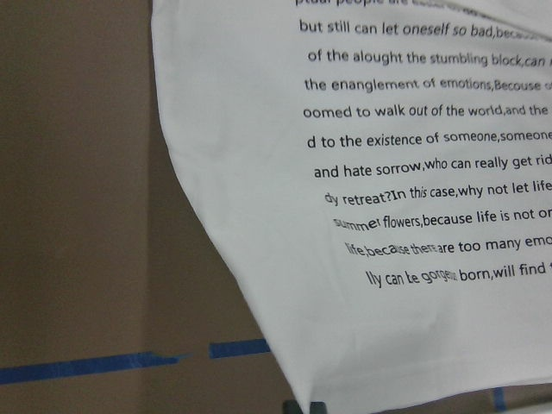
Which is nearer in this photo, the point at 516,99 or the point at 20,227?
the point at 20,227

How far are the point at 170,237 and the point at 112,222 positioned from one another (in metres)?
0.041

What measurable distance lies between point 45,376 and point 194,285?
115 millimetres

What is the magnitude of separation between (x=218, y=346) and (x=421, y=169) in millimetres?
199

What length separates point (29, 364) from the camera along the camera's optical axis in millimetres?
269

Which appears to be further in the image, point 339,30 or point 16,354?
point 339,30

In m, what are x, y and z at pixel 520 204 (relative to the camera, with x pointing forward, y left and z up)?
(0.305, -0.186, 0.003)

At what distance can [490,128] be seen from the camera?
0.314 metres

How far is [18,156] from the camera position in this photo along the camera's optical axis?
0.898ft

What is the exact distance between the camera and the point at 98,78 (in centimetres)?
28.8

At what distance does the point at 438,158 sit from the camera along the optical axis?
0.988ft

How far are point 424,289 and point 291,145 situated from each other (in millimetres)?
137

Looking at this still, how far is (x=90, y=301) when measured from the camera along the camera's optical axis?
0.917ft

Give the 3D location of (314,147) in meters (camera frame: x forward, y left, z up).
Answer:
(0.292, -0.028, 0.045)

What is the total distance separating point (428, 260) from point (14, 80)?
0.314 meters

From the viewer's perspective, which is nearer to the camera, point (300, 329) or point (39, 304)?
point (300, 329)

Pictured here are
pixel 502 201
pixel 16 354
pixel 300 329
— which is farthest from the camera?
pixel 502 201

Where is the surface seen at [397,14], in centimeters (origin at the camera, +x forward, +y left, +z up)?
(31.3, -9.4, 15.2)

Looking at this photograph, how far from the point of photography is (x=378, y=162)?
0.965 feet

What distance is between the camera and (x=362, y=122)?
298 millimetres

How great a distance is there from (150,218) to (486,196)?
250mm

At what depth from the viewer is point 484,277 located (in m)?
0.289

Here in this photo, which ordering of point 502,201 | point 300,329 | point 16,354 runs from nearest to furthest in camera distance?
point 300,329, point 16,354, point 502,201
